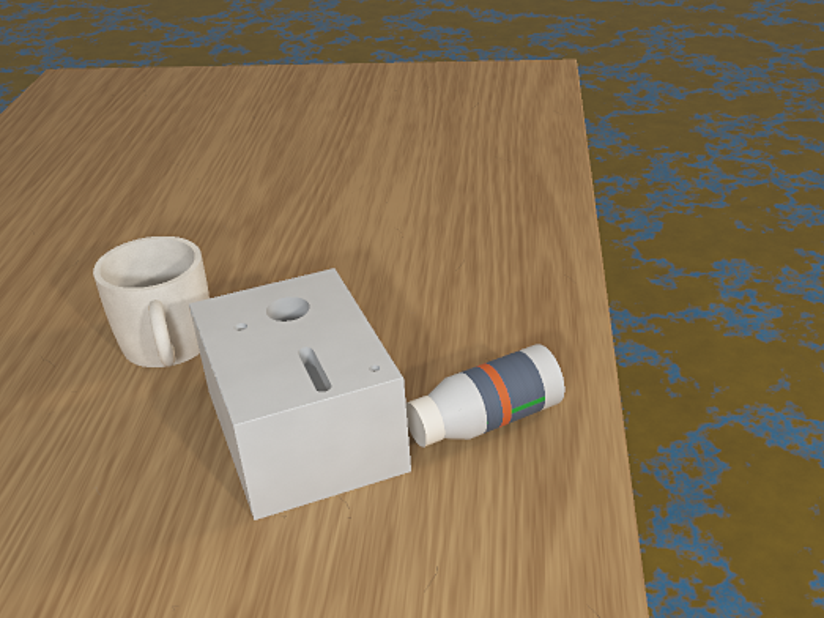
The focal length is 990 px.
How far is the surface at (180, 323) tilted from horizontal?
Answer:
87°
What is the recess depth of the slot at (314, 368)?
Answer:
0.014 metres
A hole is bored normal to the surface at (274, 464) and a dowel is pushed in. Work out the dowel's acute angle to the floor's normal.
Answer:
90°
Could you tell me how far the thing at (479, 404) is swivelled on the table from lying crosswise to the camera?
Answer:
27°
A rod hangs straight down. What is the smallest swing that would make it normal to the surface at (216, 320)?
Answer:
0°
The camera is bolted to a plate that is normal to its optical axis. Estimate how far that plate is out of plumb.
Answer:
34°
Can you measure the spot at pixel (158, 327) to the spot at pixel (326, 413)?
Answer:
0.166 metres
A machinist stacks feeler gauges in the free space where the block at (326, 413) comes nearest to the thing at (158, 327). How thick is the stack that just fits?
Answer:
0.020 metres
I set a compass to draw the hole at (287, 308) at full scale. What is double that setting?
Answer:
0.028 metres
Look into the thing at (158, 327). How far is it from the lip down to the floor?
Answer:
0.063 metres
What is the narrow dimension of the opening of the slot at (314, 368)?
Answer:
0.010 metres
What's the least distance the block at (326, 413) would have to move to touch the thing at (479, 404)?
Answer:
0.009 metres
